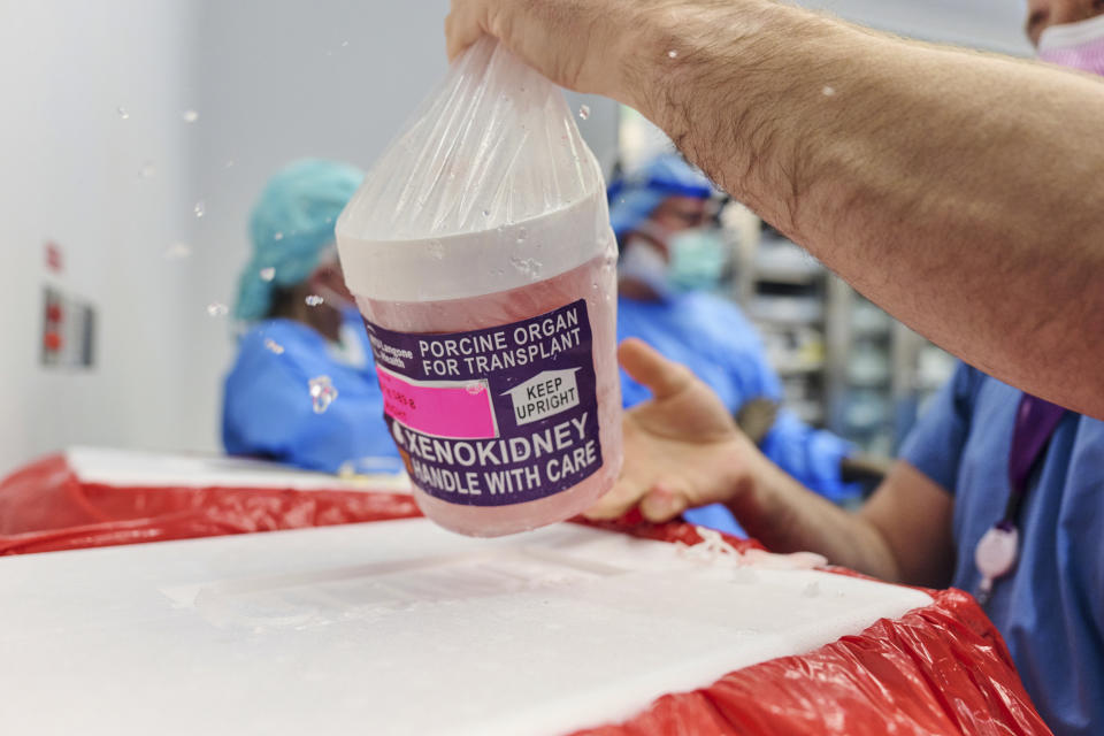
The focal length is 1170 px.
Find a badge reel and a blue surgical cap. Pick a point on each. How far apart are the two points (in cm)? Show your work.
Badge reel: at (995, 557), depth ≈ 82.3 cm
Blue surgical cap: at (292, 228), depth ≈ 165.6 cm
Gap in the image plane ≈ 75.4 cm
Depth gap = 165.6 − 82.3 = 83.3 cm
Distance = √(gap in the image plane² + depth gap²) = √(75.4² + 83.3²) = 112.4 cm
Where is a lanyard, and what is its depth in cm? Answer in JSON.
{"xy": [1020, 472], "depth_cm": 82.7}
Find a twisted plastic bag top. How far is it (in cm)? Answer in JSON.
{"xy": [476, 156], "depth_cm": 61.5}
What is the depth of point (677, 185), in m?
1.996
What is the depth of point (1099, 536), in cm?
75.7
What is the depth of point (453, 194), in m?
0.602
